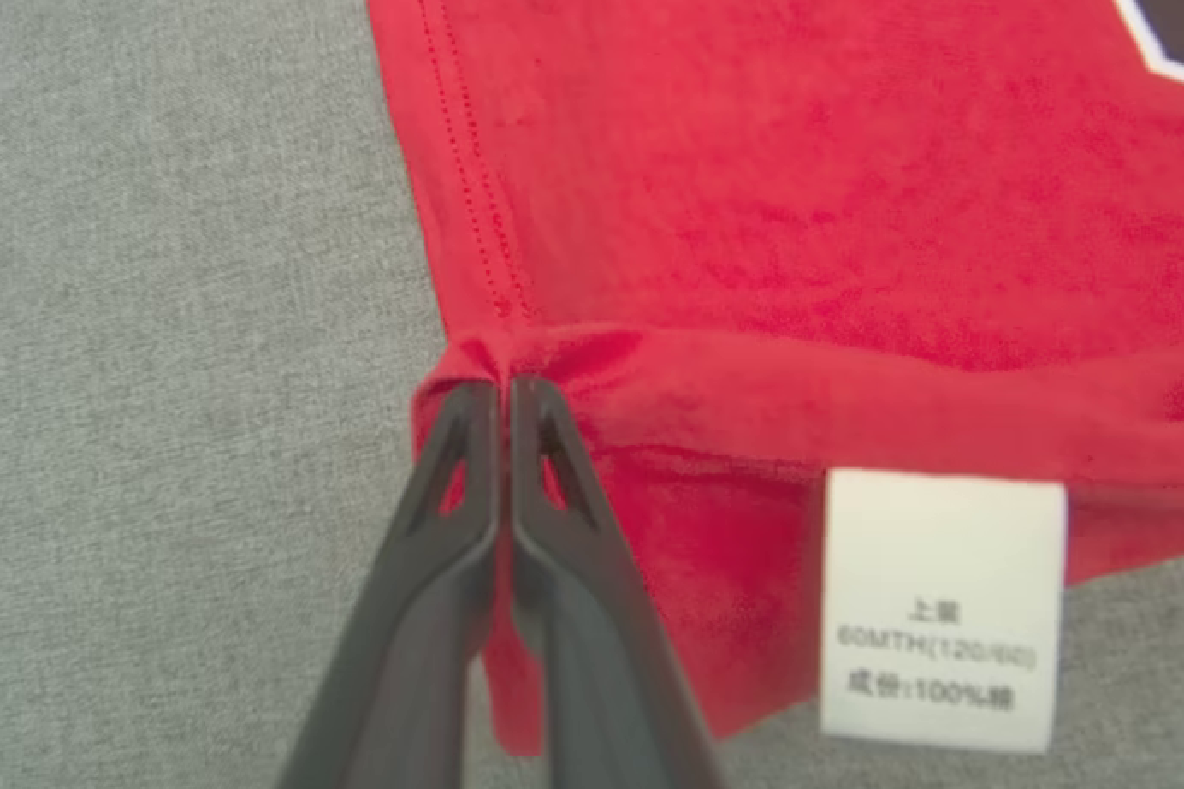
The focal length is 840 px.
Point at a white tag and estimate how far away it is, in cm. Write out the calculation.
Position in the image: (938, 543)
Opposite edges: (824, 604), (1060, 619)
Span in pixels = √((1060 − 824)² + (619 − 604)²) = 236 px
True span ≈ 2.7 cm
Distance from the camera = focal length × true span ÷ span in pixels = 840 × 2.7 ÷ 236 = 9.6 cm
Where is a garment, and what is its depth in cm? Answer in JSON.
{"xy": [984, 106], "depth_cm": 15.1}
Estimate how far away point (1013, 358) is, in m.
0.142
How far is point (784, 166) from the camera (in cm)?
15.6
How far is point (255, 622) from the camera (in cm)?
16.9
